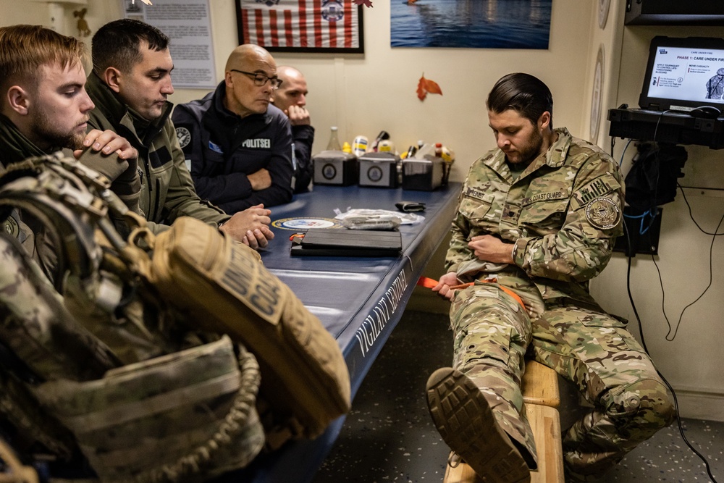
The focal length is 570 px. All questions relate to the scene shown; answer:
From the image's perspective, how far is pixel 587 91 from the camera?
308cm

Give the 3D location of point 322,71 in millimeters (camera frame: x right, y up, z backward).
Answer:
(-244, 1051, -3535)

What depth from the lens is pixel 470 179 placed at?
2.24 meters

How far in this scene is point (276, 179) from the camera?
274 centimetres

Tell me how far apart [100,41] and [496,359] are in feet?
5.46

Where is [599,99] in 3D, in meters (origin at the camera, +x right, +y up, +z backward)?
(1.02, 0.61, -2.46)

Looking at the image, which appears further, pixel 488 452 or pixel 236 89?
pixel 236 89

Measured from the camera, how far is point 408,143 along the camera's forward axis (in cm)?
351

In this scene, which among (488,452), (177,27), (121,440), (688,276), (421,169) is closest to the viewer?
(121,440)

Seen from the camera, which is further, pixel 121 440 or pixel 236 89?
pixel 236 89

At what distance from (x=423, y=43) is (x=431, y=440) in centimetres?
220

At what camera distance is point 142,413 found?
0.73 metres

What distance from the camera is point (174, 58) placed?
3686mm

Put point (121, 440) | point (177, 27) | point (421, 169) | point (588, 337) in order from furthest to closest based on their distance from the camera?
point (177, 27), point (421, 169), point (588, 337), point (121, 440)

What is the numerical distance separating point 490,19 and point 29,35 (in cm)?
246

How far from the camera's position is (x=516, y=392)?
1.57 metres

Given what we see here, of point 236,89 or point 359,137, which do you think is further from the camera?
point 359,137

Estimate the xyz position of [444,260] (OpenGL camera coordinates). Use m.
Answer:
(0.50, -0.12, -3.51)

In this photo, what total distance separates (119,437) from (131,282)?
0.67ft

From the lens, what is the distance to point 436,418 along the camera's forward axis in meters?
1.32

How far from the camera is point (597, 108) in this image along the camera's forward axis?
2.54m

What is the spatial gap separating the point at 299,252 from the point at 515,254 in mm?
761

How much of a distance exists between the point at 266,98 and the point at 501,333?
160 cm
